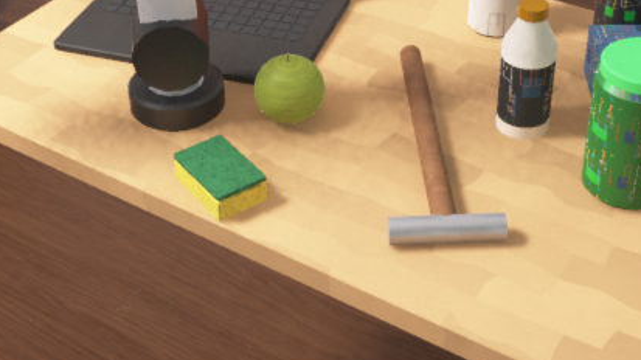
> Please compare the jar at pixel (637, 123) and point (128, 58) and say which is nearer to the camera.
The jar at pixel (637, 123).
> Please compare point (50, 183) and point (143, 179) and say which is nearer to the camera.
Point (143, 179).
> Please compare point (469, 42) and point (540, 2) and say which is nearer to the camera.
Point (540, 2).
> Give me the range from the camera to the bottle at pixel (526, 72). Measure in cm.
119 centimetres.
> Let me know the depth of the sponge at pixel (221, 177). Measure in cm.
115 centimetres.
